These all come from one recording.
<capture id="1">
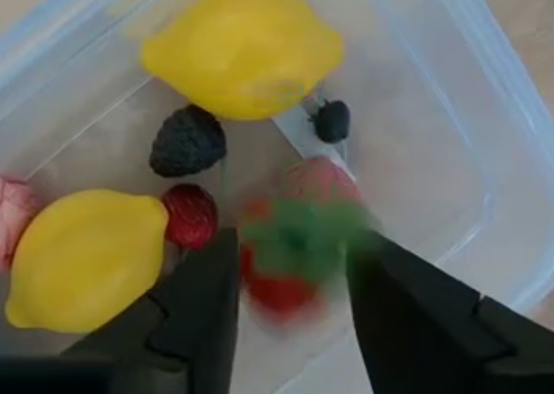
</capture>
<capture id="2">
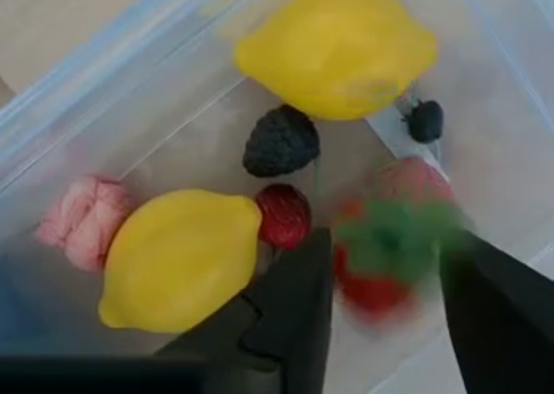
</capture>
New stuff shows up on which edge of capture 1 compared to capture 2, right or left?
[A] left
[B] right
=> B
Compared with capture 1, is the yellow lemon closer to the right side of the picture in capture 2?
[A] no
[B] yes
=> B
